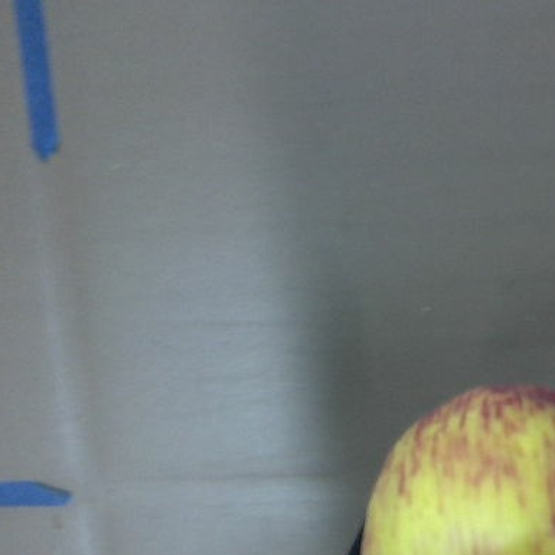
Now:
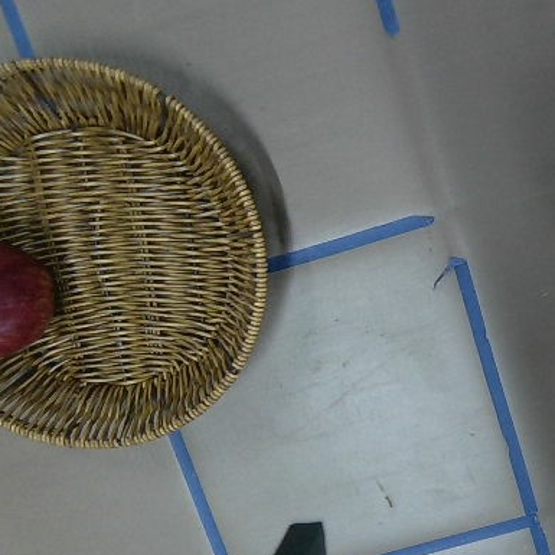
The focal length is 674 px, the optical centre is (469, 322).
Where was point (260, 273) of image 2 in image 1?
out of view
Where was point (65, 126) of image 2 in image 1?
out of view
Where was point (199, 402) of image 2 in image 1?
out of view
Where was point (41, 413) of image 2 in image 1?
out of view
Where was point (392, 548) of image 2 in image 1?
out of view
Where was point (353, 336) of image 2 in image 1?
out of view
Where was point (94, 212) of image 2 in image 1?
out of view
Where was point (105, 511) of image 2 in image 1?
out of view
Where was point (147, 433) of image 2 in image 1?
out of view
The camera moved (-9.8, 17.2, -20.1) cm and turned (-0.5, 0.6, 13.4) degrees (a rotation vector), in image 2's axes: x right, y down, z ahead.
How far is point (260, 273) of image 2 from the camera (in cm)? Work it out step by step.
In image 1: out of view, so can't triangulate
Estimated depth ≈ 43.0 cm
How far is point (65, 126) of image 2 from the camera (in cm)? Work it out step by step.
In image 1: out of view, so can't triangulate
Estimated depth ≈ 44.6 cm
